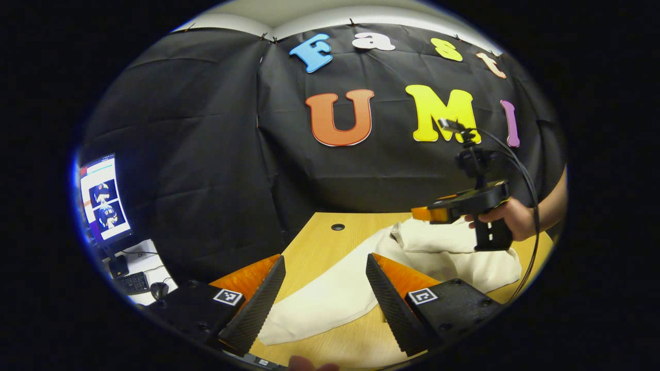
For the wooden table near (315, 242) versus the cream long-sleeved garment near (335, 288), closer to the camera is the cream long-sleeved garment.
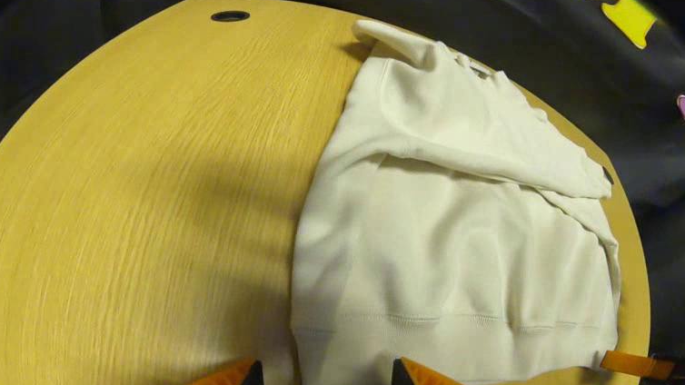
For the worktop near (120, 232) versus the point at (420, 370), closer to the camera is the point at (420, 370).
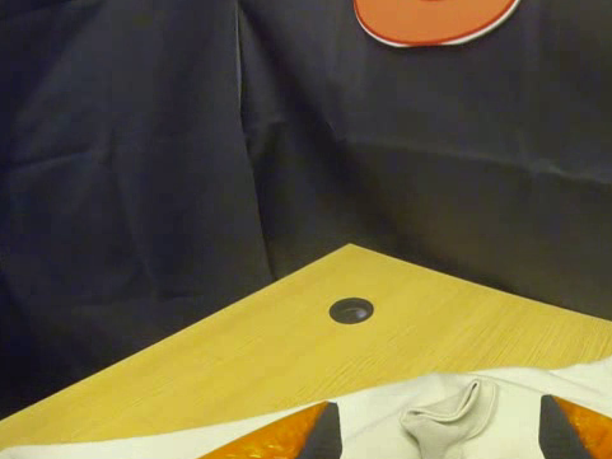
For the point at (134, 157) versus the point at (457, 432), closer to the camera is the point at (457, 432).
